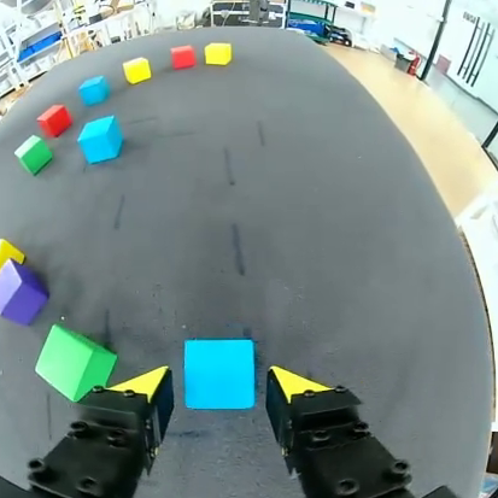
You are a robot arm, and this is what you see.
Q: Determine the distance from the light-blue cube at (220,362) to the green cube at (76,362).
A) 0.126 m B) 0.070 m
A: B
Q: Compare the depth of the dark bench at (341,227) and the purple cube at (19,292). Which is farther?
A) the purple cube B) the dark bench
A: B
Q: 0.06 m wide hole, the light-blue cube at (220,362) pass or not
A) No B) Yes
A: B
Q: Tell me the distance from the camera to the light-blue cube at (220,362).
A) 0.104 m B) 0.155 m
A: A
